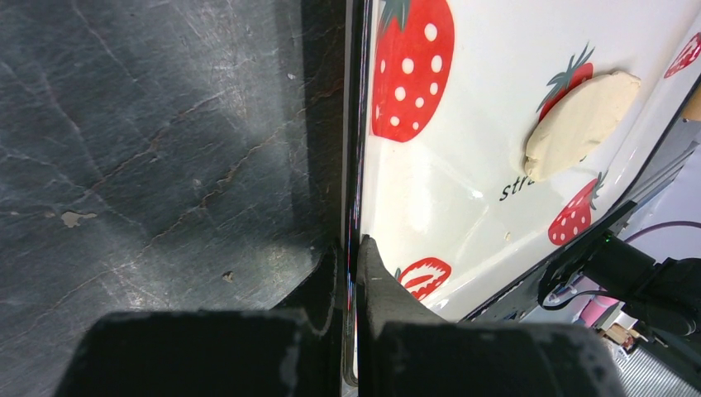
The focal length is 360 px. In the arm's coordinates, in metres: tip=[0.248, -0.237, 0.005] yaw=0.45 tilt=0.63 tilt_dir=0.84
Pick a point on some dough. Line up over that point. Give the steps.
Dough: at (583, 119)
Going straight down, the gripper lands at: (345, 238)
Gap right in the image ≈ 0.168 m
Gap up in the image ≈ 0.013 m
Image right, in the arm's axes = (cos(yaw), sin(yaw)) = (cos(0.45), sin(0.45)) = (0.900, 0.435)
Image up, in the arm's axes = (-sin(yaw), cos(yaw)) = (-0.435, 0.900)
Move = gap right × image right + gap up × image up = 0.168 × (0.900, 0.435) + 0.013 × (-0.435, 0.900) = (0.146, 0.085) m
Goal = tip + move = (0.248, -0.237) + (0.146, 0.085) = (0.394, -0.152) m
Distance to move = √(0.146² + 0.085²) = 0.169 m
Lined up before the move (within 0.02 m)? 0.169 ≥ 0.02, so no
